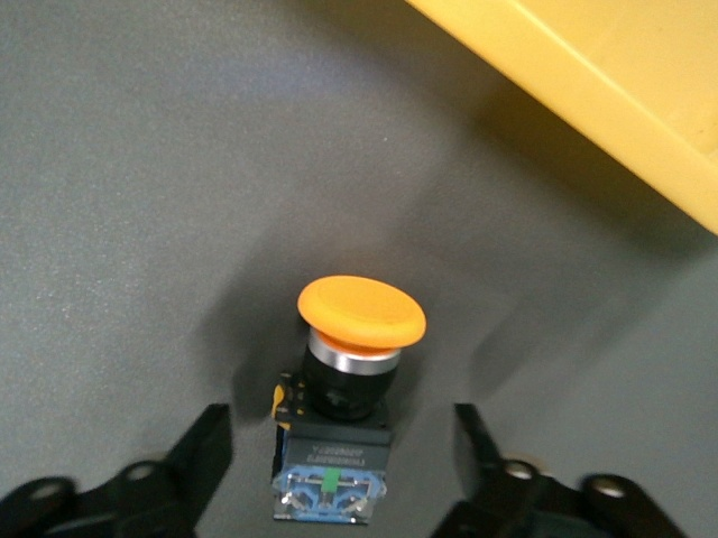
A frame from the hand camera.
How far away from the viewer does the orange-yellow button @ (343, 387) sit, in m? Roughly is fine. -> 0.13 metres
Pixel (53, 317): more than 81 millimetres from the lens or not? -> yes
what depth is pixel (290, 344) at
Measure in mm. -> 154 millimetres
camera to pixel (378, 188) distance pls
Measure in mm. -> 141 millimetres
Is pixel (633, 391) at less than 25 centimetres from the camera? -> yes
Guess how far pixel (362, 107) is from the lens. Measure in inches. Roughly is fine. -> 5 inches
